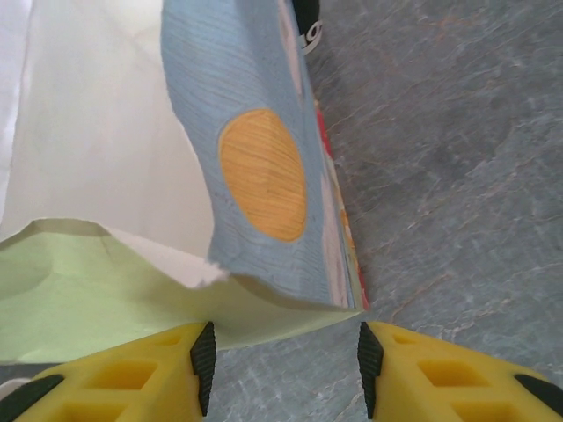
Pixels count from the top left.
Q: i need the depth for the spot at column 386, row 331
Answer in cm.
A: Roughly 8.1 centimetres.
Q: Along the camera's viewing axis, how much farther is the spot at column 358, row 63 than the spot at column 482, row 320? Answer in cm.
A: Roughly 9.3 centimetres.
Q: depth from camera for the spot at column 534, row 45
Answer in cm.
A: Roughly 30.9 centimetres.
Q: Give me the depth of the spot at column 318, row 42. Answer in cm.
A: Roughly 37.4 centimetres.
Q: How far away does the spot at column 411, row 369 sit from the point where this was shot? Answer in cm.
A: Roughly 6.5 centimetres.
